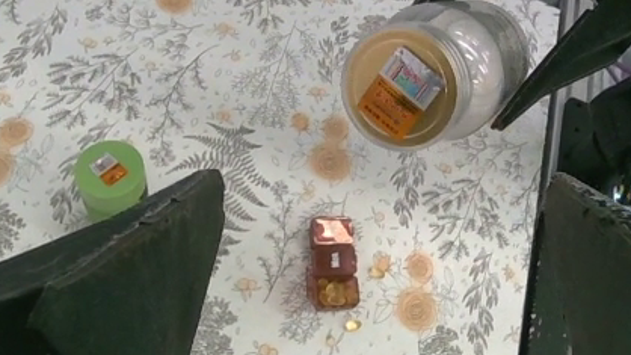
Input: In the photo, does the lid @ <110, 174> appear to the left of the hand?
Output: yes
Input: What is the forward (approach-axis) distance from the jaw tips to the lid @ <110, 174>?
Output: ~16.6 centimetres
